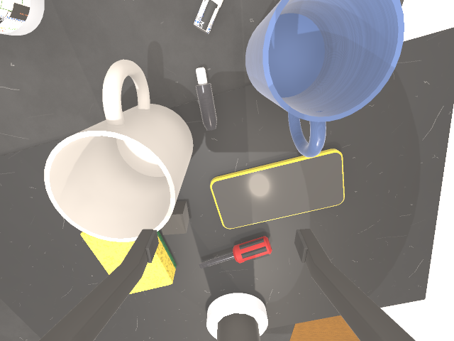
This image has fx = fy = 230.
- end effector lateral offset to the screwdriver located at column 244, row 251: Right 0.021 metres.
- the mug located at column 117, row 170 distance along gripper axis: 0.096 metres.
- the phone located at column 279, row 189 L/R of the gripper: Right.
